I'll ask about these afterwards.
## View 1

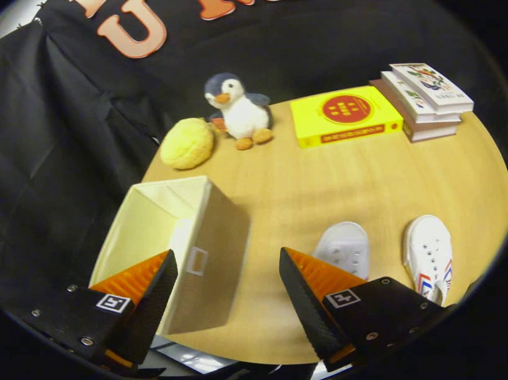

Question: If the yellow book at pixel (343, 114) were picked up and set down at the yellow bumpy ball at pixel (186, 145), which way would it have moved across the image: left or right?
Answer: left

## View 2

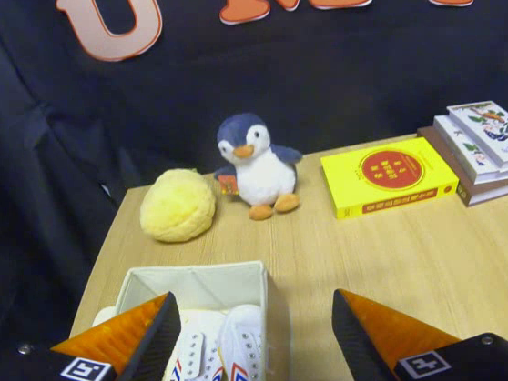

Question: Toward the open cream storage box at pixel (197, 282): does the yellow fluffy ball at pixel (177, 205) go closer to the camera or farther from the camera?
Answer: closer

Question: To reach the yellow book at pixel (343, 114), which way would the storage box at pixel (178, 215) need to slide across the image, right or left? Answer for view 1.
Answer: right

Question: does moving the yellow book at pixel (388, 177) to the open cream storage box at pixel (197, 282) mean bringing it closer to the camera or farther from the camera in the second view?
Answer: closer

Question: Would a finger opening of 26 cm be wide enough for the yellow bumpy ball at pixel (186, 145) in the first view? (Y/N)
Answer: Y

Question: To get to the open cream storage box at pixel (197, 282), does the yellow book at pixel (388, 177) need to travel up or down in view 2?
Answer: down

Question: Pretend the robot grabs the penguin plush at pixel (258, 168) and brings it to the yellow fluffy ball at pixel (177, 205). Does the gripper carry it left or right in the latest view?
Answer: left

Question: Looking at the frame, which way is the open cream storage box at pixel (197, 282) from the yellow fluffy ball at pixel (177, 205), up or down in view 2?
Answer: down

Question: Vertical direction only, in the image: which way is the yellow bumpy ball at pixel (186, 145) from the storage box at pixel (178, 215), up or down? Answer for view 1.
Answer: up

